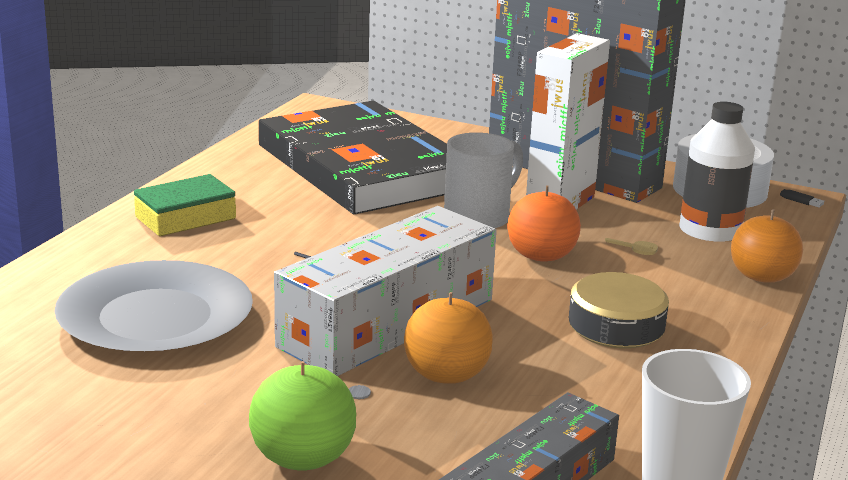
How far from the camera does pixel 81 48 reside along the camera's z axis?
3.81 m

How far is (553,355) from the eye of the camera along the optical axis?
112.0 centimetres

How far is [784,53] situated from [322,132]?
59.9 centimetres

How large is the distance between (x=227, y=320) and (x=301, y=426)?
0.24 meters

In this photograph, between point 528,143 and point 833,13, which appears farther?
point 833,13

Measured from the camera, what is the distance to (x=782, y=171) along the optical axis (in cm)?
171.4

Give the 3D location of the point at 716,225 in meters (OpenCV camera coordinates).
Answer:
(0.295, -0.015, 1.335)

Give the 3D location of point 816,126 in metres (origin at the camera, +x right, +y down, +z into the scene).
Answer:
(0.497, -0.144, 1.674)

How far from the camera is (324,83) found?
379.3cm

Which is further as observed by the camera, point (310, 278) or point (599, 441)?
point (310, 278)

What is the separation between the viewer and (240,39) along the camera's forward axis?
12.758 feet

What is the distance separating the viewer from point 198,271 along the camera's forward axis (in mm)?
1209

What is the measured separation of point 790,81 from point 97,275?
0.92 meters

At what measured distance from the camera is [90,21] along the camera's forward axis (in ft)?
12.40

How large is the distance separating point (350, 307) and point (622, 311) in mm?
236

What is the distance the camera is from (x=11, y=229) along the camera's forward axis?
2.30 metres

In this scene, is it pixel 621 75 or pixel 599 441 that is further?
pixel 621 75
